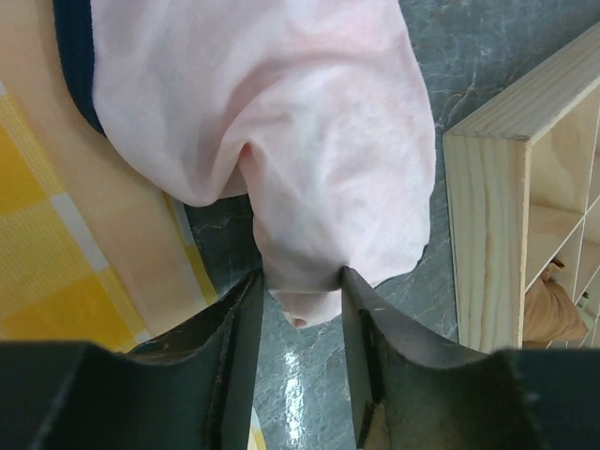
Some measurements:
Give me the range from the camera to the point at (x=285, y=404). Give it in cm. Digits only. 19.4
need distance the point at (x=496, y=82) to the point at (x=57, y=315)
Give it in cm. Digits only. 27.7
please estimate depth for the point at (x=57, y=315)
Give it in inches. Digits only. 4.3
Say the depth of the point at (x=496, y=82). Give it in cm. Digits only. 24.9
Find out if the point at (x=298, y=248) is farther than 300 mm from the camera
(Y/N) N
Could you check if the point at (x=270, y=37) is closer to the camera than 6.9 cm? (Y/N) N
